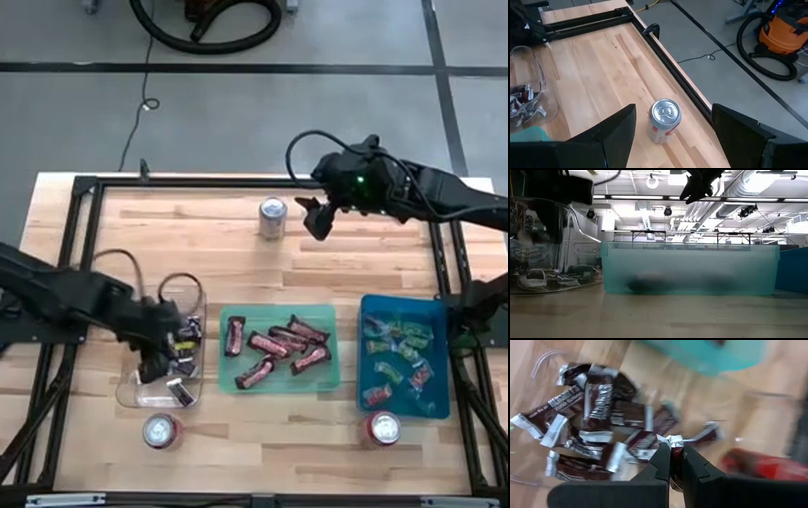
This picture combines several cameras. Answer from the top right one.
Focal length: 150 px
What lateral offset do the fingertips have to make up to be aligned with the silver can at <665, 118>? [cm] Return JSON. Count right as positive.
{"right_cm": -0.5}
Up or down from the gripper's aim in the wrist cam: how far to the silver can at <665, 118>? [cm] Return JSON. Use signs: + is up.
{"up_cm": -10.2}
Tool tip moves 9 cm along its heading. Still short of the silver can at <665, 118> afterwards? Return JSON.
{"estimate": true}
